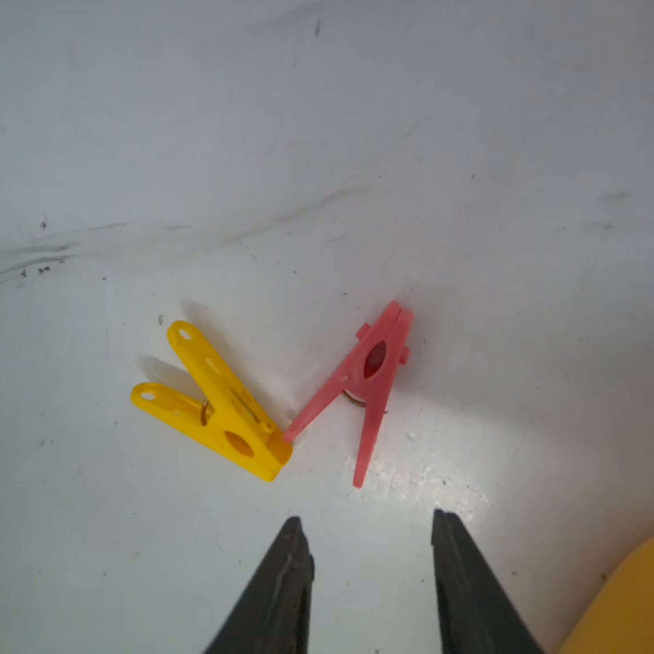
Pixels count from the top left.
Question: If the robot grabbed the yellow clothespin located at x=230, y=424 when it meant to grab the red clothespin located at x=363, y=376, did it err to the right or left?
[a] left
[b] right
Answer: a

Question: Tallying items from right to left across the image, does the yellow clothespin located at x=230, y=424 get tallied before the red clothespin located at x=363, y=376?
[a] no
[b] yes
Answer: a

